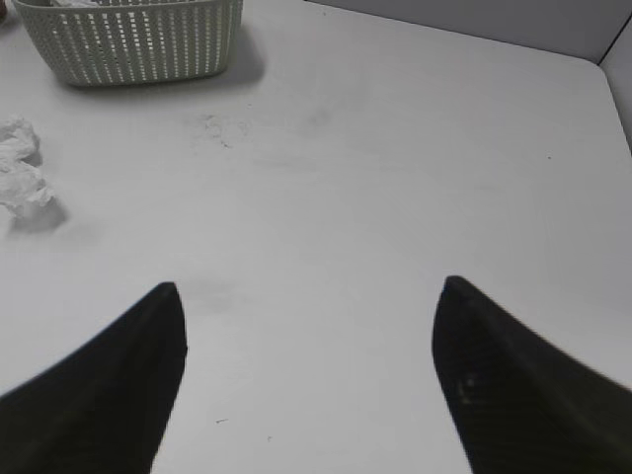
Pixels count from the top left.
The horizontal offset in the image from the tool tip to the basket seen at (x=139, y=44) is 15 centimetres left.
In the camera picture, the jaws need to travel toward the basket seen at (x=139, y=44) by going up.
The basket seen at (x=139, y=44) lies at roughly 45 centimetres from the camera.
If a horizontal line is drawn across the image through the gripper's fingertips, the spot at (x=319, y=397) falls below it.
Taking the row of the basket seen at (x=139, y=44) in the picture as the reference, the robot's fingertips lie below it.
